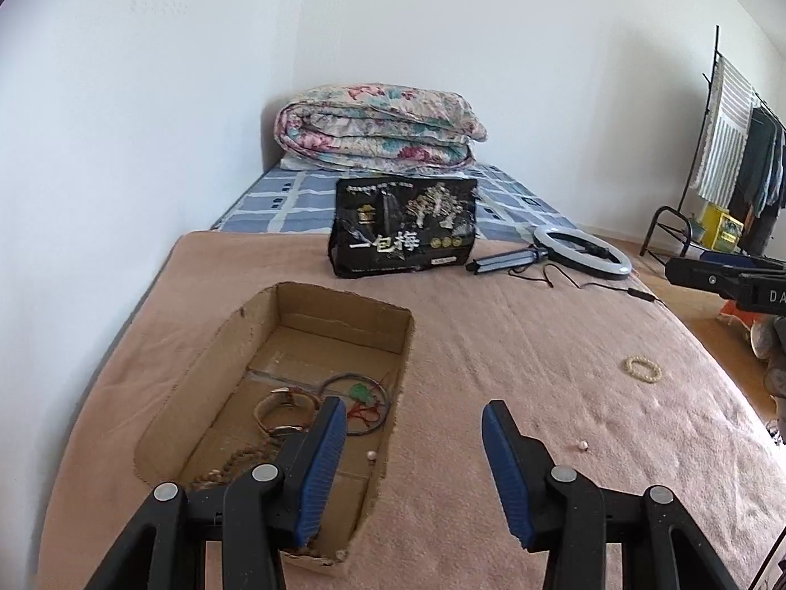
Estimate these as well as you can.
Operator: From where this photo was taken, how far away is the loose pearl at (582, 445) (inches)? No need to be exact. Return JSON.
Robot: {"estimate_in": 12}
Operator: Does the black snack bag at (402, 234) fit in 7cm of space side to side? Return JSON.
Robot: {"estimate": false}
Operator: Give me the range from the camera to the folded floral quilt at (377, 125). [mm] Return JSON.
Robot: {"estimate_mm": 1055}
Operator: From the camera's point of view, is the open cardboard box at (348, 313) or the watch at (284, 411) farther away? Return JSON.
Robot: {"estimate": "open cardboard box"}
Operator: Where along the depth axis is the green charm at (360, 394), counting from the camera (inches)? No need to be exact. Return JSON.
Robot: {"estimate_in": 13}
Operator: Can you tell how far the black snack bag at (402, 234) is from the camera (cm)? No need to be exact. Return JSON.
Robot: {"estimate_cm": 52}
